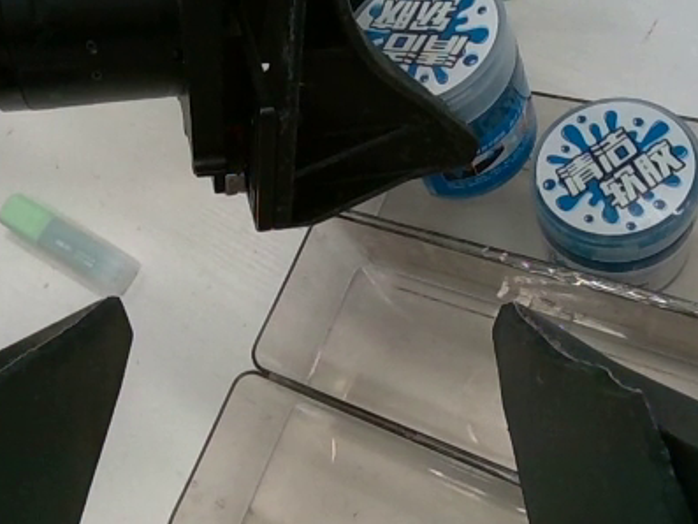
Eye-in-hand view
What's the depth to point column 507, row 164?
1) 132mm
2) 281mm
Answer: 2
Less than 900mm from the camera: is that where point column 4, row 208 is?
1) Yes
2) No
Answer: 1
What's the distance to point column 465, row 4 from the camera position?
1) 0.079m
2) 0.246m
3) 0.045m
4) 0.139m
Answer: 2
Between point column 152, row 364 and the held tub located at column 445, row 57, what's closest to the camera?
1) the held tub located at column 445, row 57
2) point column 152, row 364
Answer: 1
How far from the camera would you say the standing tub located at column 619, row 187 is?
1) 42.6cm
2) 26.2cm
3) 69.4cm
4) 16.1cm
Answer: 2
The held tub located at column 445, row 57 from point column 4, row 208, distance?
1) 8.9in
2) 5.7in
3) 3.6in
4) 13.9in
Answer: 4
